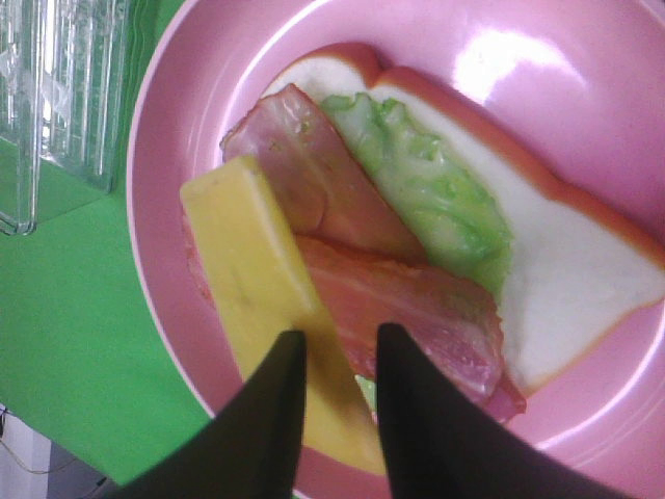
Input: left or right for the plate @ (568, 73)
Output: right
Input: left or right for the slice @ (262, 288)
Output: left
Input: What forward distance along the tool axis separates the fingertips from the plate @ (568, 73), in millimeters? No need to be exact.
Output: 51
Input: In the wrist-mounted camera's picture, how far above or below the tool's aim does the plate @ (568, 73) appear, in millimeters? No need to be exact.
Output: 61 up
